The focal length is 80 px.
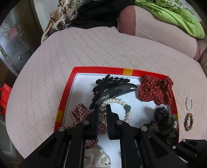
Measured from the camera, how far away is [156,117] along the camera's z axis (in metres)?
0.12

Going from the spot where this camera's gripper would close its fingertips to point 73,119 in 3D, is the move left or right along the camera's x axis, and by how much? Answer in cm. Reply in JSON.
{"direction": "left", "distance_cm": 5.0}

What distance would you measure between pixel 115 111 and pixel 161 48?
41.9 cm

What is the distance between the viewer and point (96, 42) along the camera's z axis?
0.31 m

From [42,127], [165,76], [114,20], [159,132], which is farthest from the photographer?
[114,20]

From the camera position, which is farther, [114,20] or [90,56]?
[114,20]

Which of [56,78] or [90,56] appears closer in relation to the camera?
[56,78]

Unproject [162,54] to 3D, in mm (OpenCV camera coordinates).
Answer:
(278, -151, 276)

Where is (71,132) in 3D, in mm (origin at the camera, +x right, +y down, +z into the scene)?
(-33, 47, 67)

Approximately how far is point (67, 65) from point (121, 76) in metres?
0.18

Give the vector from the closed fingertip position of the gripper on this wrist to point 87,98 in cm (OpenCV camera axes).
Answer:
(-3.3, -0.8, 4.5)

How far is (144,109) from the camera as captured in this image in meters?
0.16

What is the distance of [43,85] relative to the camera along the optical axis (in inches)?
8.09

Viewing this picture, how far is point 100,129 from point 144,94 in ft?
0.38

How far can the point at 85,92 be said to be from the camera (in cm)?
18.4

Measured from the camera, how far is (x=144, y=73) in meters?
0.19

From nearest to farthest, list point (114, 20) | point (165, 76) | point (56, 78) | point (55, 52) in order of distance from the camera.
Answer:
1. point (165, 76)
2. point (56, 78)
3. point (55, 52)
4. point (114, 20)

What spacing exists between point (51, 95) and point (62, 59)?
0.479 feet

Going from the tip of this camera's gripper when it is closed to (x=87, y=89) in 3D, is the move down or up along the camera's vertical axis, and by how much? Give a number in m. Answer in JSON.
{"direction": "up", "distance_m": 0.027}

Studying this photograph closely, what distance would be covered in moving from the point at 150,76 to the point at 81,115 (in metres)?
0.18

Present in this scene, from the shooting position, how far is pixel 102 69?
0.19m

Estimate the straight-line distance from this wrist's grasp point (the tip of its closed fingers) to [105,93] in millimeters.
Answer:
24

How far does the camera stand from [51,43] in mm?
347

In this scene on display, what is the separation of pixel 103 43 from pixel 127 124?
0.32 m

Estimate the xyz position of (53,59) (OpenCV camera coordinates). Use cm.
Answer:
(-20.5, -11.3, 27.0)

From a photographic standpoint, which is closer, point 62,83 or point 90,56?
point 62,83

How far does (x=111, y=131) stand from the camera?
2.75 inches
